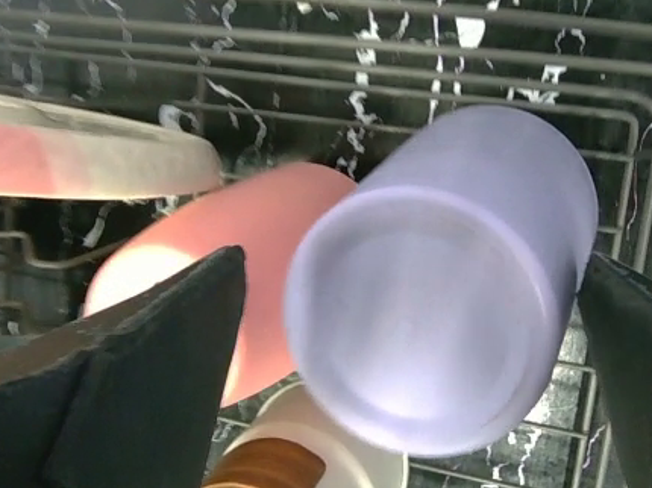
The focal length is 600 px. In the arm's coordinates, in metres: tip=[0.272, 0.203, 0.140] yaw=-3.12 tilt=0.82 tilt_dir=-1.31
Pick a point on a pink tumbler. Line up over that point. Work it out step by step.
Pink tumbler: at (264, 212)
Where the gripper would land: (406, 265)
Error right in the image ≈ -0.057 m
Error up in the image ≈ 0.008 m
Image right, in the arm's axes = (cos(yaw), sin(yaw)) = (cos(-3.12), sin(-3.12)) = (-1.000, -0.022)
Image up, in the arm's axes = (-sin(yaw), cos(yaw)) = (0.022, -1.000)
Move = error right * image right + error up * image up = -0.057 * (-1.000, -0.022) + 0.008 * (0.022, -1.000) = (0.057, -0.007) m
Goal = tip + move = (0.272, 0.203) + (0.057, -0.007) = (0.329, 0.196) m
Length of the move = sqrt(0.057^2 + (-0.007)^2) = 0.057 m
Lined up already (within 0.02 m)? 0.057 >= 0.02, so no
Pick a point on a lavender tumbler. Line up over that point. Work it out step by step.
Lavender tumbler: at (432, 287)
Where the gripper would land: (406, 265)
Error right in the image ≈ 0.012 m
Error up in the image ≈ 0.003 m
Image right, in the arm's axes = (cos(yaw), sin(yaw)) = (cos(-3.12), sin(-3.12)) = (-1.000, -0.022)
Image up, in the arm's axes = (-sin(yaw), cos(yaw)) = (0.022, -1.000)
Move = error right * image right + error up * image up = 0.012 * (-1.000, -0.022) + 0.003 * (0.022, -1.000) = (-0.012, -0.003) m
Goal = tip + move = (0.272, 0.203) + (-0.012, -0.003) = (0.260, 0.200) m
Length of the move = sqrt((-0.012)^2 + (-0.003)^2) = 0.012 m
Lined up already (within 0.02 m)? 0.012 < 0.02, so yes
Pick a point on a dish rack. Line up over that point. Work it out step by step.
Dish rack: at (322, 76)
Where the gripper would land: (406, 265)
Error right in the image ≈ -0.074 m
Error up in the image ≈ 0.062 m
Image right, in the arm's axes = (cos(yaw), sin(yaw)) = (cos(-3.12), sin(-3.12)) = (-1.000, -0.022)
Image up, in the arm's axes = (-sin(yaw), cos(yaw)) = (0.022, -1.000)
Move = error right * image right + error up * image up = -0.074 * (-1.000, -0.022) + 0.062 * (0.022, -1.000) = (0.075, -0.060) m
Goal = tip + move = (0.272, 0.203) + (0.075, -0.060) = (0.347, 0.143) m
Length of the move = sqrt(0.075^2 + (-0.060)^2) = 0.096 m
Lined up already (within 0.02 m)? 0.096 >= 0.02, so no
